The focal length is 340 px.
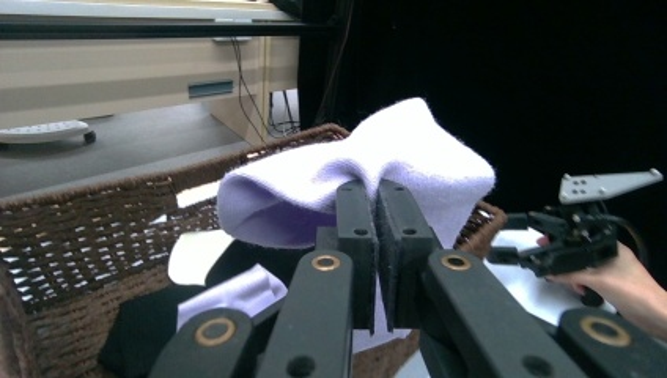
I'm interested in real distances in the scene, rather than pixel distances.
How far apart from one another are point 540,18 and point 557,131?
0.301m

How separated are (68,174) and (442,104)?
5.330 ft

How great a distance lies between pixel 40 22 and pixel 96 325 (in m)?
1.154

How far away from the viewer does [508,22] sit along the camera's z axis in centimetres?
94.8

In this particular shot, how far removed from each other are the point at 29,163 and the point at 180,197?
170.6 cm

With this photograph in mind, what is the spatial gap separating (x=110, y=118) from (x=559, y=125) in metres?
2.225

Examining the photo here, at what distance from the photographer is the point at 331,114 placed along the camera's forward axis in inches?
63.83

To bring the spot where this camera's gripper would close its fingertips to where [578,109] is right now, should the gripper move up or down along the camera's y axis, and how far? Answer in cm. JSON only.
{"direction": "up", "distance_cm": 21.4}

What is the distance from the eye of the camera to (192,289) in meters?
0.344

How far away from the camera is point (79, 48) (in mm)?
1179

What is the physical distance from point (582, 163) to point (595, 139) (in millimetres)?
70

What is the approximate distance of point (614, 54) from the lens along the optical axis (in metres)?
0.769

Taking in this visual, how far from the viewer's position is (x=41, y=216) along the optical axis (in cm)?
28.5

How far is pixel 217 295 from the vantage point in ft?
1.021

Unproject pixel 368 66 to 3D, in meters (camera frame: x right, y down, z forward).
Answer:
(0.154, -0.539, 1.505)

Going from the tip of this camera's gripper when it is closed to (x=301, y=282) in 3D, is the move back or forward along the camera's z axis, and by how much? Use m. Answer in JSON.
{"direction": "back", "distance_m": 0.048}

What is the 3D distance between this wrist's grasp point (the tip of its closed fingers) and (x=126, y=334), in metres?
0.291

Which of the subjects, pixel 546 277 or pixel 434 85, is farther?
pixel 434 85

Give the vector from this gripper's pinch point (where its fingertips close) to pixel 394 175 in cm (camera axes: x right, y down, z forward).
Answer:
(1.3, -1.3, 1.7)

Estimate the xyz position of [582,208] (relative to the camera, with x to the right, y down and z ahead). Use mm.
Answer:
(272, 21, 371)

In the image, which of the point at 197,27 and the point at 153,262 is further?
the point at 197,27

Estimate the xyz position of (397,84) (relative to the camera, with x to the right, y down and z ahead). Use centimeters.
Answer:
(26.1, -43.4, 141.1)

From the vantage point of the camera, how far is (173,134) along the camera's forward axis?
6.345 feet

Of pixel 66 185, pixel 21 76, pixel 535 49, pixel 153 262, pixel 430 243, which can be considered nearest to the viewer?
pixel 430 243

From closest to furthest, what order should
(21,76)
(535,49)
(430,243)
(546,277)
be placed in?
(430,243), (546,277), (535,49), (21,76)

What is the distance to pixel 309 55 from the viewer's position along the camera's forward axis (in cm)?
158.9

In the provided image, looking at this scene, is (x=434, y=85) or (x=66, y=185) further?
(x=66, y=185)
